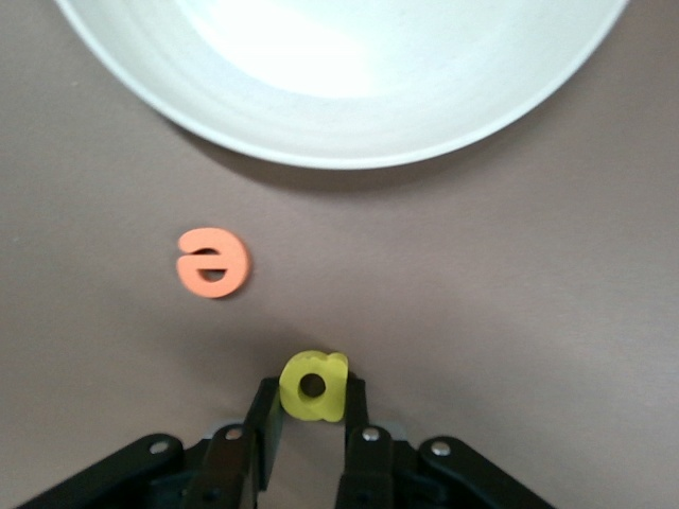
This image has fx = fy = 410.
The image puts point 91,448 at a depth of 0.159 metres.
The depth of point 540,173 is 0.157 metres.
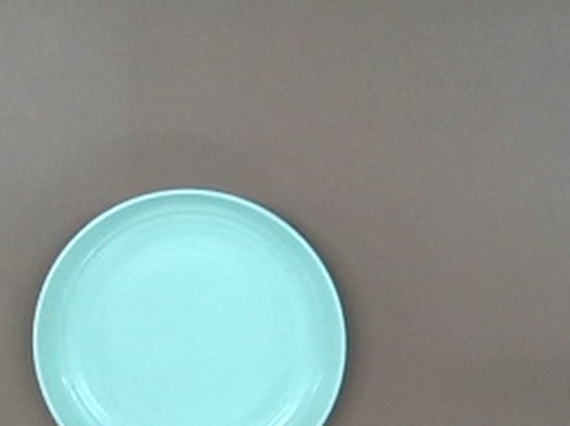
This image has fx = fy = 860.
The image puts point 233,277 at a depth of 0.550 metres.
The depth of point 266,252 is 0.547 metres.
